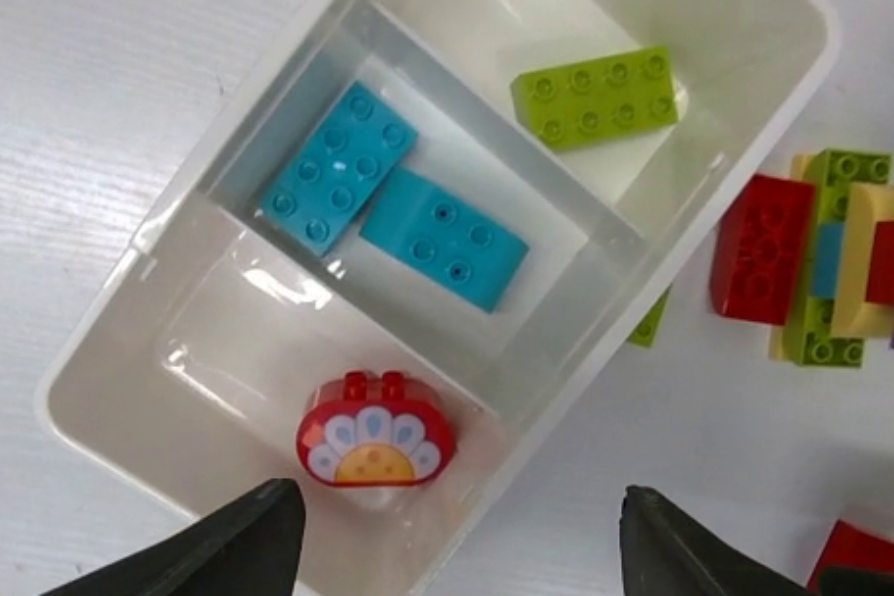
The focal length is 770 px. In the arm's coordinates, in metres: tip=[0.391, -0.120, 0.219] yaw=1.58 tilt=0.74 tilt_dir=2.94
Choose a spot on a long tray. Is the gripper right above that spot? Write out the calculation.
Long tray: at (155, 267)
Going straight down, the gripper lands at: (392, 387)
Gap right in the picture ≈ -0.081 m
Gap up in the picture ≈ 0.047 m
Picture right, in the arm's axes = (cos(yaw), sin(yaw)) = (cos(1.58), sin(1.58)) = (-0.009, 1.000)
Picture up, in the arm's axes = (-sin(yaw), cos(yaw)) = (-1.000, -0.009)
Move = gap right × picture right + gap up × picture up = -0.081 × (-0.009, 1.000) + 0.047 × (-1.000, -0.009) = (-0.046, -0.081) m
Goal = tip + move = (0.391, -0.120) + (-0.046, -0.081) = (0.345, -0.201) m
Length of the move = √((-0.046)² + (-0.081)²) = 0.093 m
Lined up (within 0.02 m)? 0.093 ≥ 0.02, so no
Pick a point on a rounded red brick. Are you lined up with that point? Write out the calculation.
Rounded red brick: at (375, 438)
Going straight down, the gripper lands at: (392, 387)
Gap right in the picture ≈ -0.007 m
Gap up in the picture ≈ -0.020 m
Picture right, in the arm's axes = (cos(yaw), sin(yaw)) = (cos(1.58), sin(1.58)) = (-0.009, 1.000)
Picture up, in the arm's axes = (-sin(yaw), cos(yaw)) = (-1.000, -0.009)
Move = gap right × picture right + gap up × picture up = -0.007 × (-0.009, 1.000) + (-0.020) × (-1.000, -0.009) = (0.020, -0.007) m
Goal = tip + move = (0.391, -0.120) + (0.020, -0.007) = (0.411, -0.127) m
Length of the move = √(0.020² + (-0.007)²) = 0.021 m
Lined up (within 0.02 m)? 0.021 ≥ 0.02, so no
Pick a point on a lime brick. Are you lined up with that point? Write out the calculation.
Lime brick: at (598, 97)
Going straight down, the gripper lands at: (392, 387)
Gap right in the picture ≈ 0.085 m
Gap up in the picture ≈ 0.118 m
Picture right, in the arm's axes = (cos(yaw), sin(yaw)) = (cos(1.58), sin(1.58)) = (-0.009, 1.000)
Picture up, in the arm's axes = (-sin(yaw), cos(yaw)) = (-1.000, -0.009)
Move = gap right × picture right + gap up × picture up = 0.085 × (-0.009, 1.000) + 0.118 × (-1.000, -0.009) = (-0.119, 0.084) m
Goal = tip + move = (0.391, -0.120) + (-0.119, 0.084) = (0.272, -0.036) m
Length of the move = √((-0.119)² + 0.084²) = 0.146 m
Lined up (within 0.02 m)? 0.146 ≥ 0.02, so no
